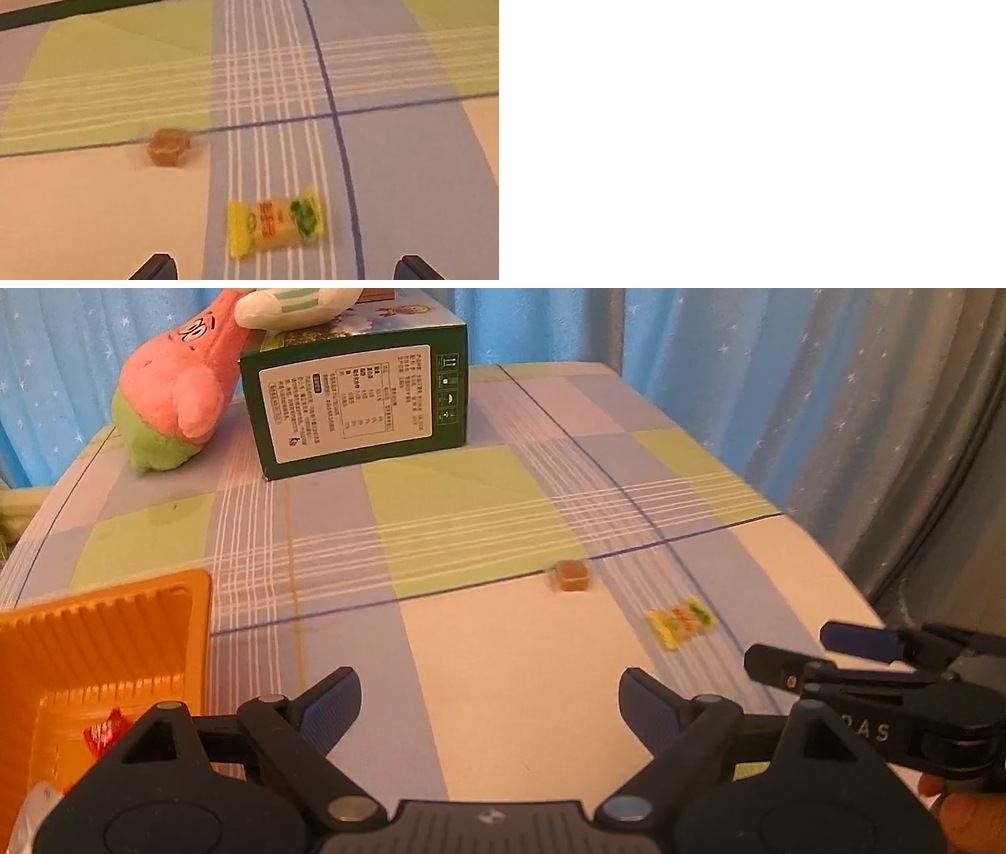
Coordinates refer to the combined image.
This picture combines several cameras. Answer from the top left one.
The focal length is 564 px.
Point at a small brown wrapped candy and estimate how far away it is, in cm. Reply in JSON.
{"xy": [169, 147], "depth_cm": 31.3}
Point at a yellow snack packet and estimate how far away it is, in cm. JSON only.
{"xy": [277, 227], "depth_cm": 25.9}
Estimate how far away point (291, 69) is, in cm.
37.0
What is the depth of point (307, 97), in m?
0.346
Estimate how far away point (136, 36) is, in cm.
42.6
